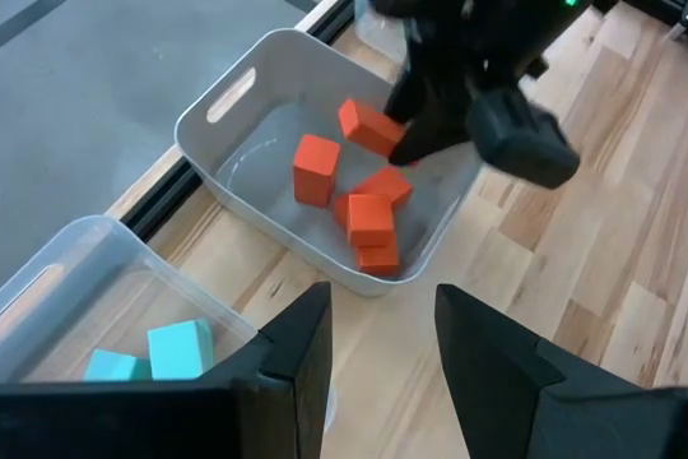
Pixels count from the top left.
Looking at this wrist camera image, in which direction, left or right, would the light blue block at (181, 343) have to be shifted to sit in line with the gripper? Right
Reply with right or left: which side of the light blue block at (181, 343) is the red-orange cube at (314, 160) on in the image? Right
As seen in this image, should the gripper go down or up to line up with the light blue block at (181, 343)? Down
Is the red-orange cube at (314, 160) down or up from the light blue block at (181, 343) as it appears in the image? Up
